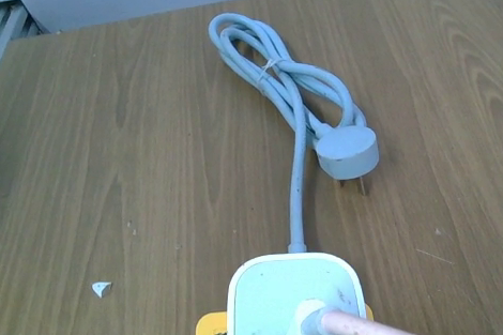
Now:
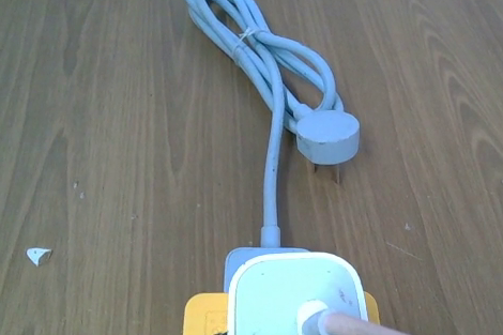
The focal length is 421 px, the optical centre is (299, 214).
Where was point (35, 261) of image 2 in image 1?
[99, 294]
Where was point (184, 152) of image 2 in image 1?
[220, 183]
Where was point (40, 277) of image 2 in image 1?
[103, 307]
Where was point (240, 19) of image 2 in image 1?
[264, 52]
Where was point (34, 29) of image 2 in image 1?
[92, 91]
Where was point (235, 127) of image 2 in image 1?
[265, 154]
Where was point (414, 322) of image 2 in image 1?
[449, 328]
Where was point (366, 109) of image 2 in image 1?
[391, 119]
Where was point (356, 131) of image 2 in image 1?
[373, 143]
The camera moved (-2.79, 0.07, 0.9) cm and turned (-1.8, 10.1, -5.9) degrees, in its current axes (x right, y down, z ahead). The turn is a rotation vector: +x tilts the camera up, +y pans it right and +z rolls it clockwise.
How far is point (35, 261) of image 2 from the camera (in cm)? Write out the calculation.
Match in image 1: (99, 294)
Lens distortion: small
Without the rotation = (99, 294) rotated by (1.8, -10.1, 5.9) degrees = (-8, 261)
Parallax in x = -8 - 35 = -43 px
Pixels from centre = -8 - 299 = -307 px
Depth = (focal length * move right - pixels from centre * move ahead) / parallax = (421 * (-2.79) - (-307) * 0.9) / (-43) = (-1174.59 - (-276.3)) / (-43) = -898.29 / (-43) = 20.9 cm
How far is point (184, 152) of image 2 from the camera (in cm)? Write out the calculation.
Match in image 1: (220, 183)
Lens distortion: small
Without the rotation = (220, 183) rotated by (1.8, -10.1, 5.9) degrees = (144, 155)
Parallax in x = 144 - 184 = -40 px
Pixels from centre = 144 - 299 = -155 px
Depth = (focal length * move right - pixels from centre * move ahead) / parallax = (421 * (-2.79) - (-155) * 0.9) / (-40) = (-1174.59 - (-139.5)) / (-40) = -1035.09 / (-40) = 25.9 cm
